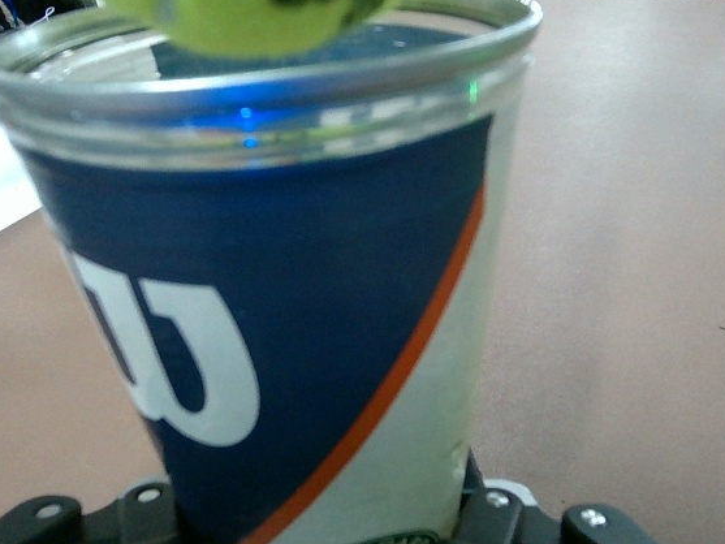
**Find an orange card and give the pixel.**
I don't see any orange card in this image.

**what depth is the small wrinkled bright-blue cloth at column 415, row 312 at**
The camera can't see the small wrinkled bright-blue cloth from here.

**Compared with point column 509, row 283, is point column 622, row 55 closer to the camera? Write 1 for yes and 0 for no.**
0

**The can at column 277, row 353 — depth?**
Roughly 3.1in.

